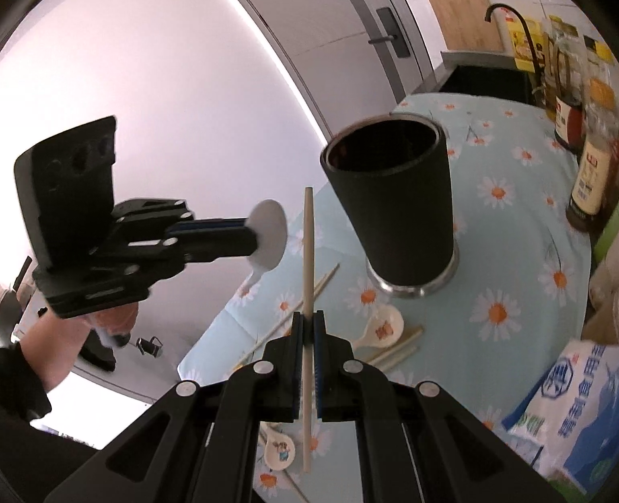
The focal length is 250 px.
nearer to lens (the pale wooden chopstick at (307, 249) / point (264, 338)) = the pale wooden chopstick at (307, 249)
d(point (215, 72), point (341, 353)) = 1563 millimetres
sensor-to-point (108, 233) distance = 131 millimetres
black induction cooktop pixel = no black induction cooktop in this image
